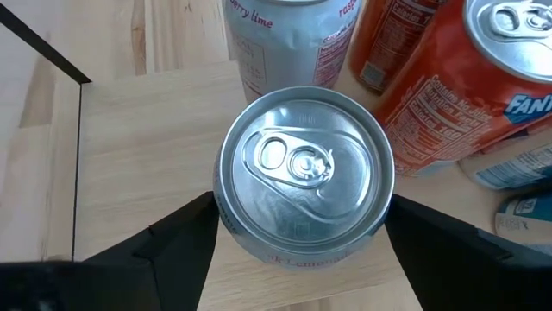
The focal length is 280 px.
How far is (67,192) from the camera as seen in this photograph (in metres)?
0.25

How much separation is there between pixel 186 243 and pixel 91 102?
21.4 cm

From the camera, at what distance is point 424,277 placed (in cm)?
8.1

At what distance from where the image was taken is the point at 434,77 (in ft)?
0.39

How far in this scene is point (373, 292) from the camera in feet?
0.64

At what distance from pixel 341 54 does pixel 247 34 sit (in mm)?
51

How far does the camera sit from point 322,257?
85mm

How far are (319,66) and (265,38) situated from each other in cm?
3.2

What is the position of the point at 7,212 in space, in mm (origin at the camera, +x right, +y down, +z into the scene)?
(-244, 51, 246)

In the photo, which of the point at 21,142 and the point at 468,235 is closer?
the point at 468,235

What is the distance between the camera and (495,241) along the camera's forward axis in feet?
0.22

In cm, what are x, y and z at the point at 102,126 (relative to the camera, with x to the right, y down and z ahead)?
(-14.5, -2.3, 22.3)

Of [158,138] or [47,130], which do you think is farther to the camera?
[47,130]

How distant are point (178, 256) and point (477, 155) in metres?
0.20

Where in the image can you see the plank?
[137,164]

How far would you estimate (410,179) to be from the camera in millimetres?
211

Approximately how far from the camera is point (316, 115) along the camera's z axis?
0.10 metres

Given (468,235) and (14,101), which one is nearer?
(468,235)
